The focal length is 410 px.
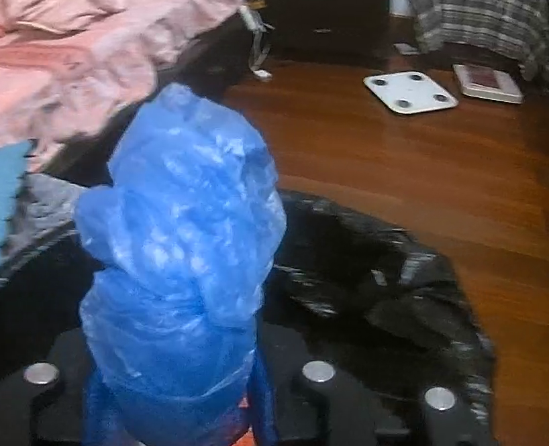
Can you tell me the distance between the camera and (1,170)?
0.39 metres

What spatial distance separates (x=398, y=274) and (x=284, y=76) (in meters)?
1.52

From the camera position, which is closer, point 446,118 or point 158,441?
point 158,441

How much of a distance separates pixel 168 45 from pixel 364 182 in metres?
0.71

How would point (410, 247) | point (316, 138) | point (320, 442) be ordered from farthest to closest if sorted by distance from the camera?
point (316, 138)
point (410, 247)
point (320, 442)

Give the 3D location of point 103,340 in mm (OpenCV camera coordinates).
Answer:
(-33, 24, 74)

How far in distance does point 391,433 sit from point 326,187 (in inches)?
43.14

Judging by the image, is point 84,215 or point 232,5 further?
point 232,5

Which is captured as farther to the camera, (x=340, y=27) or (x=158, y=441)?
(x=340, y=27)

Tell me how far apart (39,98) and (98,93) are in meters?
0.18

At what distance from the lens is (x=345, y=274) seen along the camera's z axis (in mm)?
320

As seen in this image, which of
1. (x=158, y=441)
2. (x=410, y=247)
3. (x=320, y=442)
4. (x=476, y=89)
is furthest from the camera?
(x=476, y=89)

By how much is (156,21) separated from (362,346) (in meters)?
1.12

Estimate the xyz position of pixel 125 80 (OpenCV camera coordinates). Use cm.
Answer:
(-38.1, -37.7, 98.7)

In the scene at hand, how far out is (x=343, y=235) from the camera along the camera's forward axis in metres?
0.31

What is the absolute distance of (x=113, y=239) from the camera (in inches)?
2.85

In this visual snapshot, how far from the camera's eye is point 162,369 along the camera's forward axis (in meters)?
0.07

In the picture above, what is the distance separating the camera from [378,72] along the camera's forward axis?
1.63 meters

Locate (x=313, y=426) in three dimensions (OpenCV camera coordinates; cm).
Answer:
(1.0, 4.0, 7.5)

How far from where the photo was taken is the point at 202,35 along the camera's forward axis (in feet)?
4.28

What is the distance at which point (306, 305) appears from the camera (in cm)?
34.5

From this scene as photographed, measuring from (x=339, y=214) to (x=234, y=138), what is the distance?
23.4cm

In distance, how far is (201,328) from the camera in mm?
72
